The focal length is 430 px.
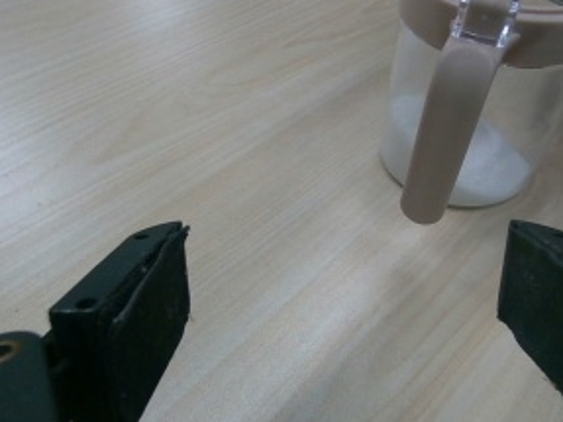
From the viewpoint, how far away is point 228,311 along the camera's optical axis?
0.570ft

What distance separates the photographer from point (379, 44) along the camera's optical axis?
0.317m

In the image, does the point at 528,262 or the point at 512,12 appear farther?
the point at 512,12

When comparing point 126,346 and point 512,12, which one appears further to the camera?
point 512,12

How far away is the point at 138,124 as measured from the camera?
10.14 inches

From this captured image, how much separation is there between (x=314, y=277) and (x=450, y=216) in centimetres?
7.4

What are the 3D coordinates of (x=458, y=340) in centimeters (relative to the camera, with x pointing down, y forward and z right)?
(5.0, 16.0, 6.9)

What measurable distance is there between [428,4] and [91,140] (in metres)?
0.191

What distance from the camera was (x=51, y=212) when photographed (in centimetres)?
21.2

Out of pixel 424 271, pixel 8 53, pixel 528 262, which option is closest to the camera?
pixel 528 262

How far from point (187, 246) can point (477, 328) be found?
127 millimetres

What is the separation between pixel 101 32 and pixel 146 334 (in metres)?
0.327

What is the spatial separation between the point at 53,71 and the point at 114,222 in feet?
0.513

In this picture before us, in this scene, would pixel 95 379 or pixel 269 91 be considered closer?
pixel 95 379

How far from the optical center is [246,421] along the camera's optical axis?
0.145 m

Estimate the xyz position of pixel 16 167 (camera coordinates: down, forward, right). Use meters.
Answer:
(-0.023, 0.235, -0.140)

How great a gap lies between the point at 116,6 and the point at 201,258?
28.2 centimetres

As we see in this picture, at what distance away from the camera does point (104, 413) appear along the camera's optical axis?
67mm

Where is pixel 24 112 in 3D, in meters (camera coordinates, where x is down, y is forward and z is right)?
(-0.059, 0.269, -0.155)

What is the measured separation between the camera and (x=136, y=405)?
7.2 centimetres

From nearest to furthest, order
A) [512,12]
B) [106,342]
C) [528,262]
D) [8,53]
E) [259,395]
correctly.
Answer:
[106,342] < [528,262] < [512,12] < [259,395] < [8,53]

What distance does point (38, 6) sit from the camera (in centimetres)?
37.2

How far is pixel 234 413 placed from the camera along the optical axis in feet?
0.483
